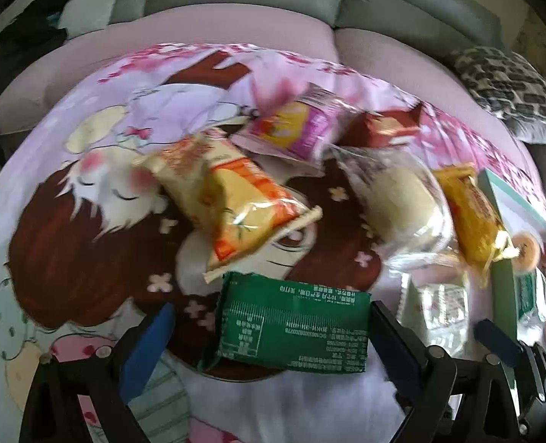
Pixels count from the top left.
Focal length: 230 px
Guess how far pixel (118,63) is from the lens. Use mm. Return JSON.
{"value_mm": 230}
Point to the pink-purple packet, then give the depth in mm. Return JSON.
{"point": [296, 128], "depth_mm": 143}
Where in the image do you see the dark green snack packet, and how far from the camera (in mm)? Return JSON.
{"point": [292, 322], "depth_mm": 94}
Say the depth of the yellow-orange packet located at (231,196). Use mm. Return JSON.
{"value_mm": 103}
